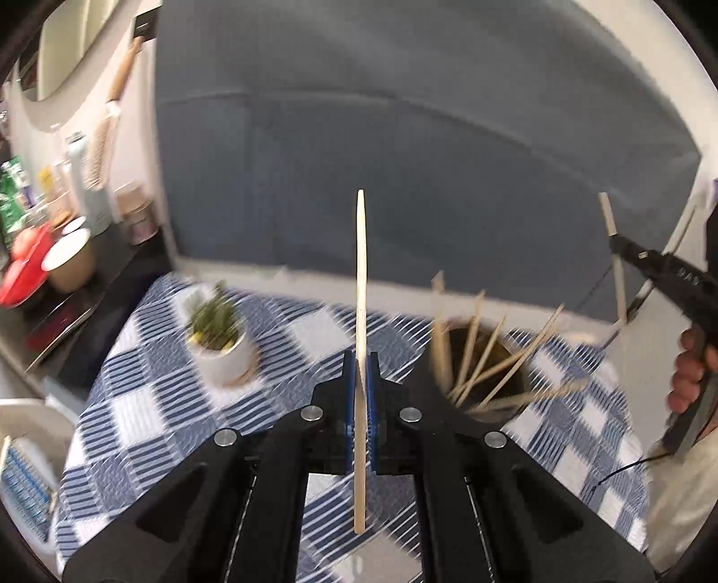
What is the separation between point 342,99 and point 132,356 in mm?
470

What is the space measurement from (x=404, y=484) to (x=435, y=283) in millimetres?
352

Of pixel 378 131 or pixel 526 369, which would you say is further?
pixel 378 131

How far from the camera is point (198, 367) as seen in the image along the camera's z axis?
12.75 inches

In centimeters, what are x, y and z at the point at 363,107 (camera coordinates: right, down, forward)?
(0.8, -24.0, 30.1)

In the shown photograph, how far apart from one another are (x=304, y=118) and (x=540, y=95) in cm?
34.3

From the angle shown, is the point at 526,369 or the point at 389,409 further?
the point at 526,369

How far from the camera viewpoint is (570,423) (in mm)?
338

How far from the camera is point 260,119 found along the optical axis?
0.312 metres

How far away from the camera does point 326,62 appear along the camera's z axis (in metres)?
0.258

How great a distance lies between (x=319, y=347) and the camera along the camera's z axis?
1.284 ft

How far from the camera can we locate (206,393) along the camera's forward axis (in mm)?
301

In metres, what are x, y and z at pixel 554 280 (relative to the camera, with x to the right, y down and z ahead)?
(0.419, -0.025, 0.481)

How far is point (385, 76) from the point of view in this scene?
27.0cm

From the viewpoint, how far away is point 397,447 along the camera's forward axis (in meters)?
0.068

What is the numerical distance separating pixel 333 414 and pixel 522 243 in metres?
0.480

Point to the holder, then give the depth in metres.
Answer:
[516, 359], 0.224 metres

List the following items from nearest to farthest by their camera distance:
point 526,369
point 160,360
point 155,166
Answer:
1. point 526,369
2. point 160,360
3. point 155,166
